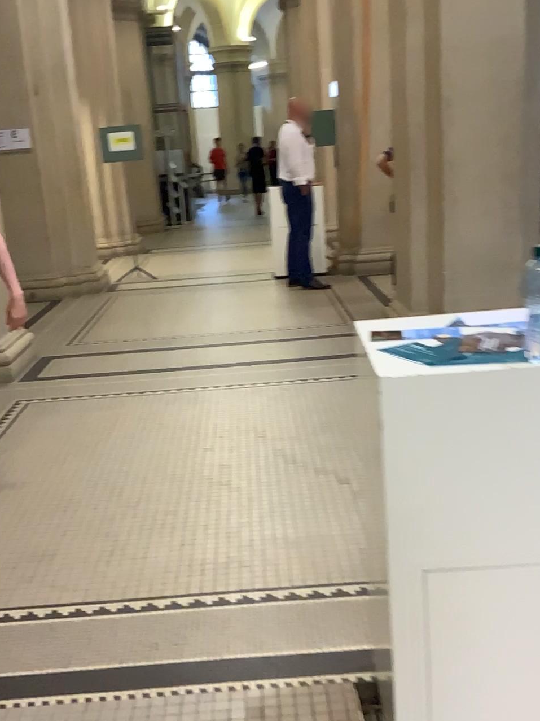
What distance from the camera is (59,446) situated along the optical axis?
15.1 feet

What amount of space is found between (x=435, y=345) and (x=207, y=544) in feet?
5.69

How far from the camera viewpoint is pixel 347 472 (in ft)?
13.3

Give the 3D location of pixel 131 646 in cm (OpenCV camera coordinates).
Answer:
(-42, 87, 272)

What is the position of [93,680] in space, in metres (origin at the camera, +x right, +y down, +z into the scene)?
(-0.51, 0.92, 2.55)

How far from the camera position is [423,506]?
1.78 m

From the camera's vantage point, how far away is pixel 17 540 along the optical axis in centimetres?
354

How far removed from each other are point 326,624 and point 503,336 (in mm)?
1215

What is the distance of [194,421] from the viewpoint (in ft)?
16.1

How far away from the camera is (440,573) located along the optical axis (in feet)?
5.97

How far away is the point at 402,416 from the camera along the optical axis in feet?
5.73

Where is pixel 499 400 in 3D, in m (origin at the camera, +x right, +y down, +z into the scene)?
(0.44, 0.08, 1.73)

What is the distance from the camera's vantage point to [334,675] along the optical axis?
250 centimetres

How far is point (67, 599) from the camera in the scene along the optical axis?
303cm
